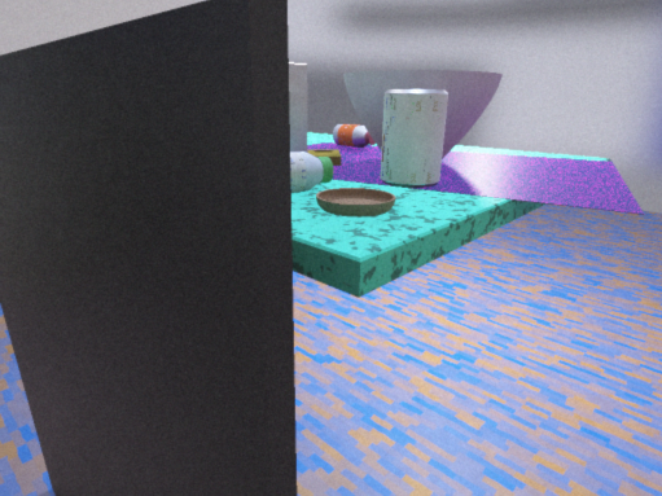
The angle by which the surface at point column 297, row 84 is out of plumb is 0°.
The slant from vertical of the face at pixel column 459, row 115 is 31°.
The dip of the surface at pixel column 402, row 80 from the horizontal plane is 76°.
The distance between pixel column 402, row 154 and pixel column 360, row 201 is 104 mm.
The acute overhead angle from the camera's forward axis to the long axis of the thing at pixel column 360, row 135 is 43°.
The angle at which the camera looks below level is 20°.
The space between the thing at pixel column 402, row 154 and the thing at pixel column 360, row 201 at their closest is 80 mm.
